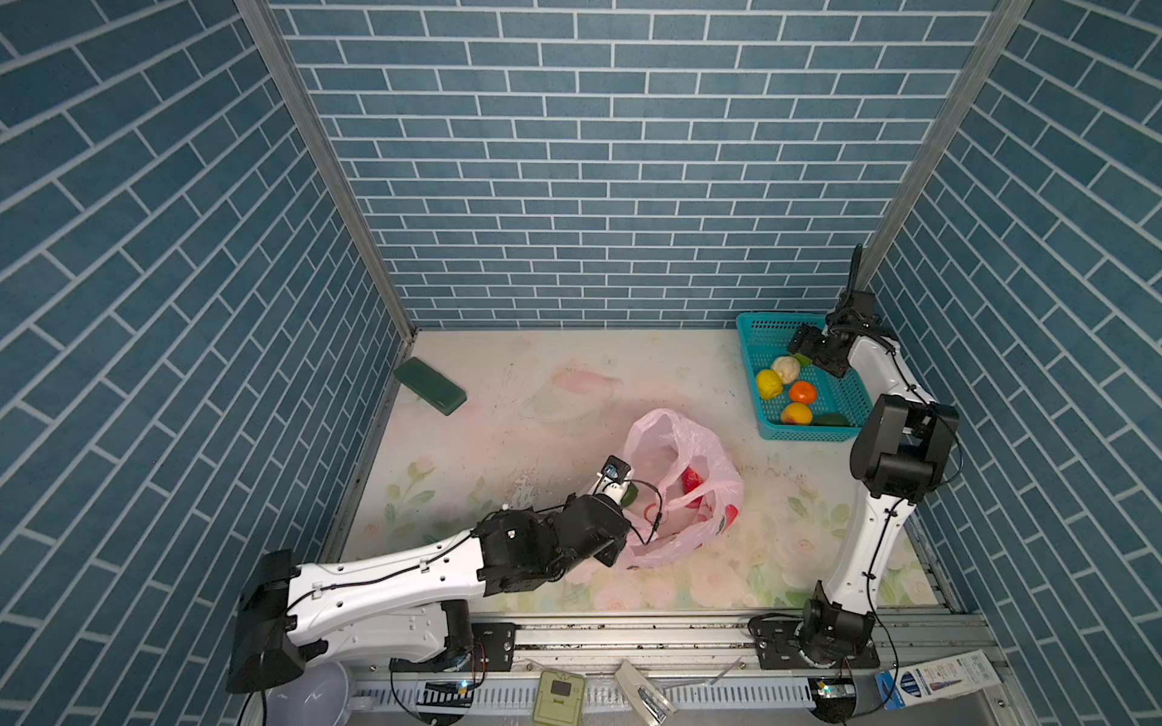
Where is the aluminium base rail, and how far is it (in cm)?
(544, 642), 76.4 cm
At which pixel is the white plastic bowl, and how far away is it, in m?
(322, 685), 0.709 m
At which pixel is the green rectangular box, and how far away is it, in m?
(426, 384), 1.110 m
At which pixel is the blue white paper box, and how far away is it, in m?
(968, 671), 0.718 m
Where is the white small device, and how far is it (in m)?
(635, 685), 0.698 m
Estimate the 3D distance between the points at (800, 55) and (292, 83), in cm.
89.1
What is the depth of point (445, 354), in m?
1.19
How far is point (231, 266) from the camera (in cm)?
68.1
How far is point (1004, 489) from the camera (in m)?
0.74
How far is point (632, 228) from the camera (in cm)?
103.9
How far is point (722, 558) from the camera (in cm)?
85.2
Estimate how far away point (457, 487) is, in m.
0.94
